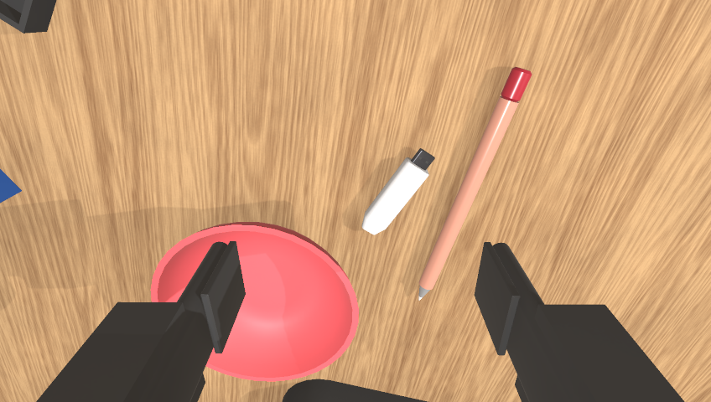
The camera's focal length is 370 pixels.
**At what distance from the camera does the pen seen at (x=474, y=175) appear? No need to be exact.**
It's 16 centimetres away.

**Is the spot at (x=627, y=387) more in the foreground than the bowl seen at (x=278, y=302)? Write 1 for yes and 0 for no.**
1

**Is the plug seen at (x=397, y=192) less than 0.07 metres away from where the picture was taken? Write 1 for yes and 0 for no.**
0

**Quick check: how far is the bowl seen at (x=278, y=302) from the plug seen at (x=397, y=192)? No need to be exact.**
The distance is about 9 centimetres.

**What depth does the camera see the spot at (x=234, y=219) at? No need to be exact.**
19 centimetres, roughly.

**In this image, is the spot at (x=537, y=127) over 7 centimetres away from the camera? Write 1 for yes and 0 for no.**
1

